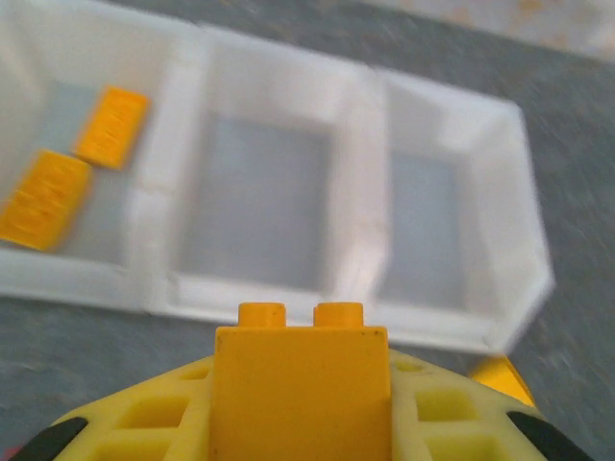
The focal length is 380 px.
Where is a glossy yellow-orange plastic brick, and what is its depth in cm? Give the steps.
Location: (41, 206)
Edges: (21, 245), (68, 156)
Size in pixels = √((68 − 21)² + (245 − 156)²) = 101 px
Physical size ≈ 6.4 cm
Distance from the camera = focal length × physical size ÷ size in pixels = 380 × 6.4 ÷ 101 = 24.1 cm
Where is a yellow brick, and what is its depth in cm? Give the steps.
Location: (302, 393)
Edges: (213, 382), (389, 382)
Size in pixels = 389 − 213 = 176 px
Physical size ≈ 3.3 cm
Distance from the camera = focal length × physical size ÷ size in pixels = 380 × 3.3 ÷ 176 = 7.1 cm
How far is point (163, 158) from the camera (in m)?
0.205
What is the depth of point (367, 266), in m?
0.221
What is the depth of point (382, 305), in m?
0.240
